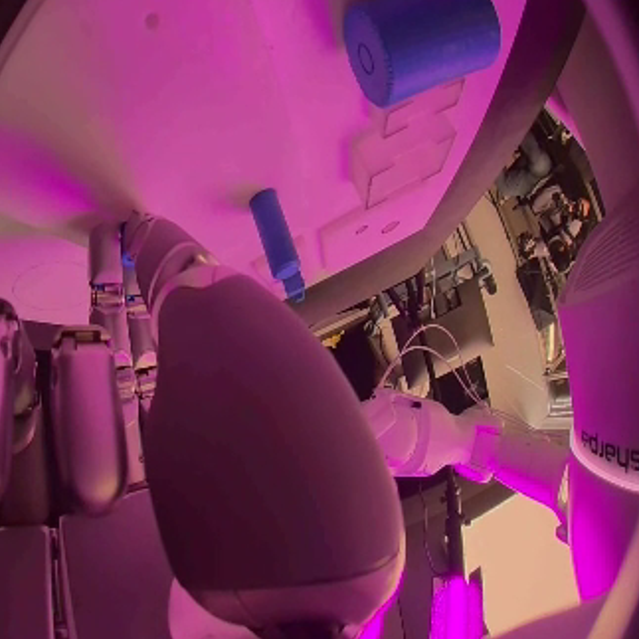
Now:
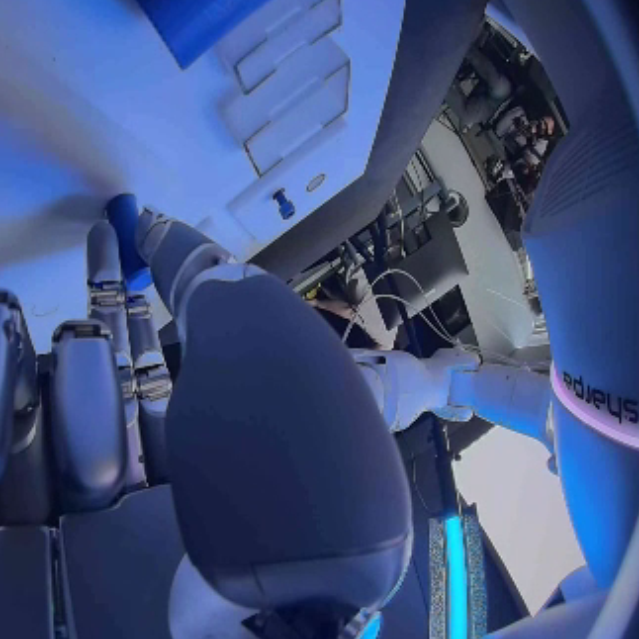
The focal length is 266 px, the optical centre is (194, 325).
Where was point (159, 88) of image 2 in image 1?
[325, 108]
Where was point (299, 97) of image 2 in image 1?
[415, 153]
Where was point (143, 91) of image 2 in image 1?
[314, 107]
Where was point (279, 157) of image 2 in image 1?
[384, 196]
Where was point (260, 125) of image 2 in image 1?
[384, 166]
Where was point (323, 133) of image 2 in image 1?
[410, 185]
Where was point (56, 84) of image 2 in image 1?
[263, 67]
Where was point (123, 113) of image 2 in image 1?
[293, 118]
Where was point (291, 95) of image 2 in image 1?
[411, 149]
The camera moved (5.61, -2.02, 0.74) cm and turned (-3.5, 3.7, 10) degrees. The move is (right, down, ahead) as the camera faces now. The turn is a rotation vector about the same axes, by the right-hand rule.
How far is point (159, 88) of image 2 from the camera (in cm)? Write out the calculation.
Match in image 1: (325, 108)
Lens distortion: too large to triangulate
Estimated depth: about 9.6 cm
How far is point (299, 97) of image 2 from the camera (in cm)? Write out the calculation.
Match in image 1: (415, 153)
Lens distortion: too large to triangulate
Estimated depth: about 10.9 cm
